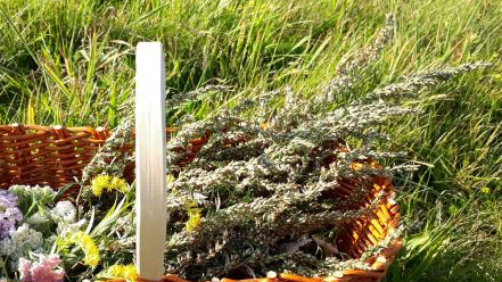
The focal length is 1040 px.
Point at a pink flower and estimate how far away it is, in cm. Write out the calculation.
Pixel: (41, 270)
Endpoints: (18, 268), (65, 272)
Apparent span = sqrt((65 - 18)^2 + (272 - 268)^2) = 47 px
True span: about 4.0 cm
Distance from the camera = focal length * true span / apparent span = 1040 * 4.0 / 47 = 88.5 cm
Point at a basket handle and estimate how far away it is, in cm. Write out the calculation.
Pixel: (150, 160)
Endpoints: (150, 42), (150, 279)
Apparent span = 279 - 42 = 237 px
True span: about 17.6 cm
Distance from the camera = focal length * true span / apparent span = 1040 * 17.6 / 237 = 77.2 cm
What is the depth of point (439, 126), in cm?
118.9
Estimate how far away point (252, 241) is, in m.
0.925
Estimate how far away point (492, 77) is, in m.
1.248
